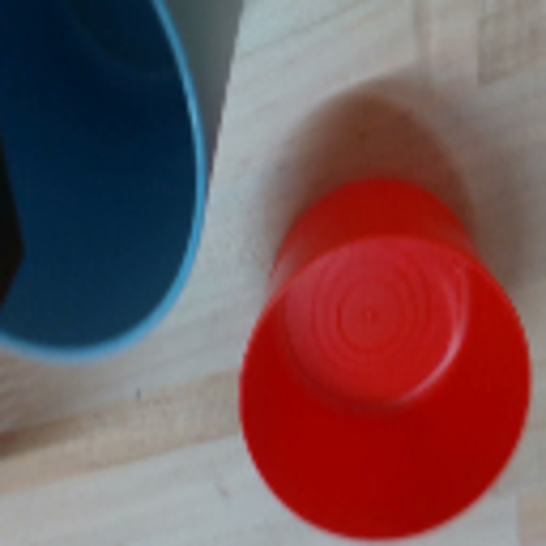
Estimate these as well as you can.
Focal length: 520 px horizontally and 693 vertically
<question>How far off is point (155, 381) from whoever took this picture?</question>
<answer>Approx. 10.6 inches</answer>
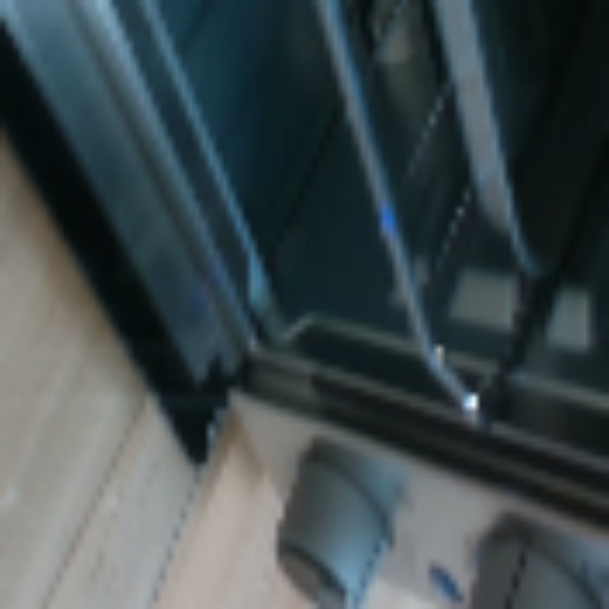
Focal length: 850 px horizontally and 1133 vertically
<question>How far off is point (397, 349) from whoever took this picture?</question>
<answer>Approx. 9.9 inches</answer>
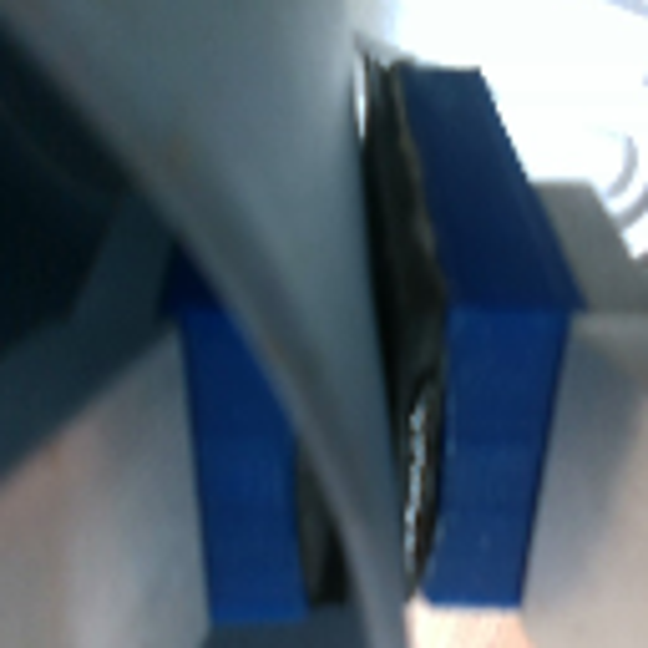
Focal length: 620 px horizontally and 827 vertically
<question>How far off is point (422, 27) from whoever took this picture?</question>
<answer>Approx. 9.3 inches</answer>
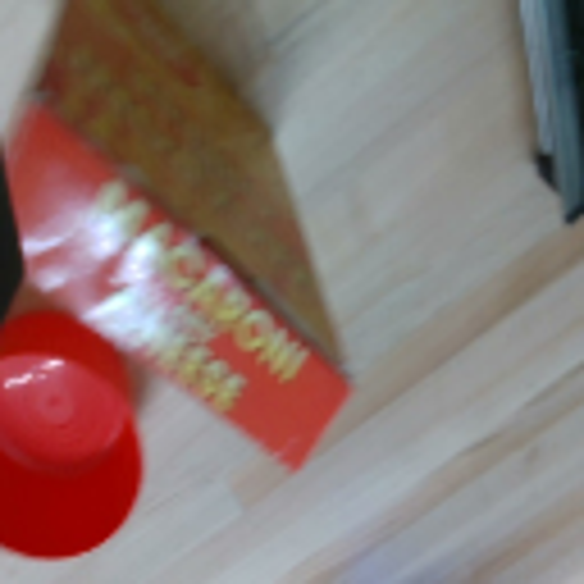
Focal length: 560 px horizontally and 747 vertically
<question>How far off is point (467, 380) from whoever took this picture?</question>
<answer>Approx. 17.4 inches</answer>
